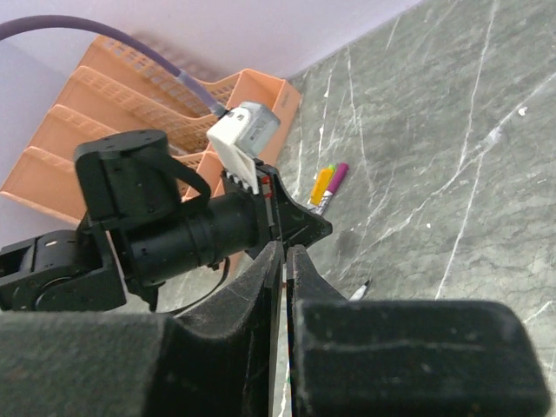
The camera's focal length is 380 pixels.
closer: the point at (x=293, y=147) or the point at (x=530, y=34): the point at (x=530, y=34)
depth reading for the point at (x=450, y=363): 3.1cm
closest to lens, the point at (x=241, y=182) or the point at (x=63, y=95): the point at (x=241, y=182)
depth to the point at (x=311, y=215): 39.7cm
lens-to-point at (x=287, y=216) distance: 37.5cm
